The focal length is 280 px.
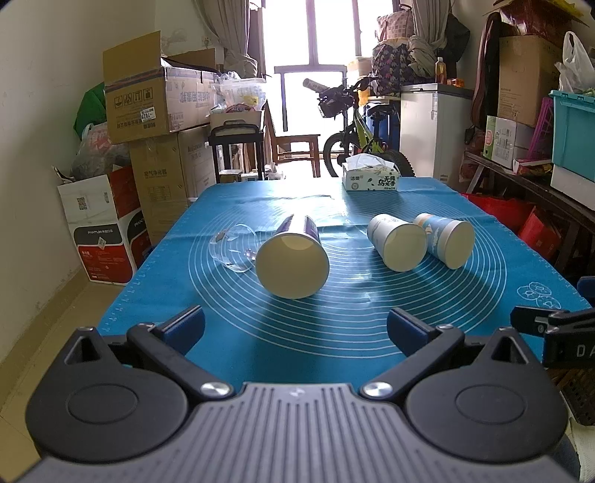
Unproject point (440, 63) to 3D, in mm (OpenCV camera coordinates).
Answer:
(845, -1082, 1255)

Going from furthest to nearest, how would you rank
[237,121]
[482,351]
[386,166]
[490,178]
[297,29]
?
[297,29] → [490,178] → [237,121] → [386,166] → [482,351]

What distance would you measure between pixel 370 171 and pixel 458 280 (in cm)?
38.7

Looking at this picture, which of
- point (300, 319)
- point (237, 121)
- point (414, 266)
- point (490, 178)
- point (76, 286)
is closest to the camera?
point (300, 319)

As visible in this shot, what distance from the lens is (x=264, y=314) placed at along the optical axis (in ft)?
0.977

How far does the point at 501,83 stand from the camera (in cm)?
88.6

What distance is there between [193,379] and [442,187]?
30.68 inches

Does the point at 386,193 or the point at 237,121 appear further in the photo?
the point at 237,121

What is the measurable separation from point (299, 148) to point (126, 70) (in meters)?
2.077

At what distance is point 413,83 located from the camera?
1.747m

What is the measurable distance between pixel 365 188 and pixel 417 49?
1.749 m

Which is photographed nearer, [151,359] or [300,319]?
[151,359]

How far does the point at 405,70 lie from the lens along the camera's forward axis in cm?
175.3

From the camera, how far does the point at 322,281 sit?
1.016 ft

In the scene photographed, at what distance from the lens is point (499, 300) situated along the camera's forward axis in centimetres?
28.1

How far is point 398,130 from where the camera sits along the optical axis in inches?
80.14

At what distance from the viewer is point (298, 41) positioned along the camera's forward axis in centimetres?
263.3

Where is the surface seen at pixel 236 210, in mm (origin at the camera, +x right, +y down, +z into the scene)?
(-139, -71, 585)

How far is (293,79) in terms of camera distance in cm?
289.9

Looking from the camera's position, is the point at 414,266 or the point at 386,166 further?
the point at 386,166

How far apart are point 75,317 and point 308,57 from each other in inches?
130.72

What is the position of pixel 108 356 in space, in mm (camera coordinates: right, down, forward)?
(-59, 35, 64)

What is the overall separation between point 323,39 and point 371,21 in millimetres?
657
